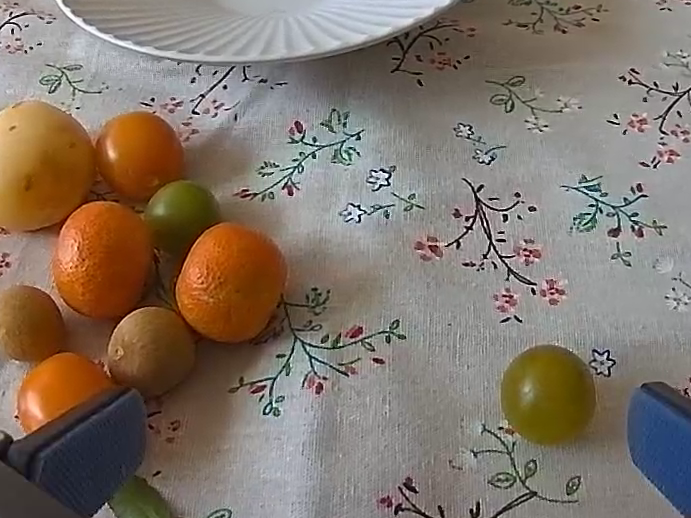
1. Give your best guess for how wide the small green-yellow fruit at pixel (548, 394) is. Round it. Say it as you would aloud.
One inch.
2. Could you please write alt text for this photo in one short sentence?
A gripper reaches over a patterned tablecloth scattered with small round fruits.
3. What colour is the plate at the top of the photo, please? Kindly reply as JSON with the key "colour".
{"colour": "white"}
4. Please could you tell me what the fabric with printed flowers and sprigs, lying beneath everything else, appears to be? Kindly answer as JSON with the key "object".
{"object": "tablecloth"}
